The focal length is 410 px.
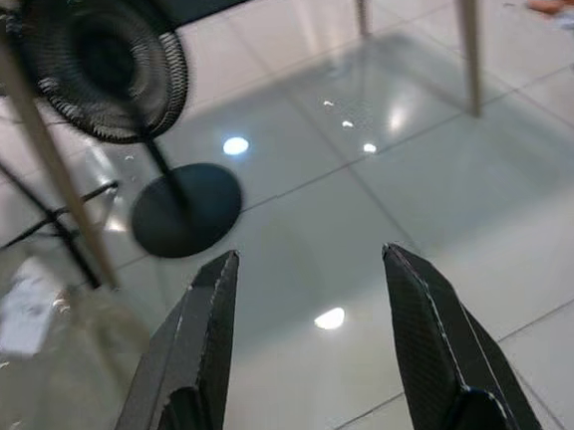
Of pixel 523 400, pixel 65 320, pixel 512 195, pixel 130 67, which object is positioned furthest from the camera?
pixel 512 195

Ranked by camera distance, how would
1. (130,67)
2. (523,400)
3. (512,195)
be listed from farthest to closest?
(512,195) > (130,67) > (523,400)

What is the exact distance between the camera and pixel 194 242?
968mm

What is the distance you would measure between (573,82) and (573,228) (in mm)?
516

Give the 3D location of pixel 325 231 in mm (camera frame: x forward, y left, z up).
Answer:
(943, -89, -38)

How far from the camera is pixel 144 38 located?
29.05 inches

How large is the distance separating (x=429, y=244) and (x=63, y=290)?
693 millimetres

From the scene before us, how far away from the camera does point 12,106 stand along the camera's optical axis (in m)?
0.622

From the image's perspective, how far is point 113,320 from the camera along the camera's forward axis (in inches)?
21.20

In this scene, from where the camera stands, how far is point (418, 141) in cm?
108.3

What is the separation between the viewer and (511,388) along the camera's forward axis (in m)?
0.068

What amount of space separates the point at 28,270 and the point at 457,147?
96.7 centimetres

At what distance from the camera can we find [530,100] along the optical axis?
3.606 feet

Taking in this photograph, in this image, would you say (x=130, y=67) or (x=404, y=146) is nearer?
(x=130, y=67)

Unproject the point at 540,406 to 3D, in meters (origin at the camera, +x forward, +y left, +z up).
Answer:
(0.653, -0.404, -0.306)

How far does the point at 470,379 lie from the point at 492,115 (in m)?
1.184

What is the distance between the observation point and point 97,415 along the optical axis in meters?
0.445

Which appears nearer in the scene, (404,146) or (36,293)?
(36,293)

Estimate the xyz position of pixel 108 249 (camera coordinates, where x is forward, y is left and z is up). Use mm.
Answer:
(1012, 452, -87)

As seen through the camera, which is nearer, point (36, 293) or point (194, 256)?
point (36, 293)

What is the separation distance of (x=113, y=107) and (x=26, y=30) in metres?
0.172

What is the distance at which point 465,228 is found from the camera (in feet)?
2.896

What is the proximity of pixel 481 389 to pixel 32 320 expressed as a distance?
1.847 ft
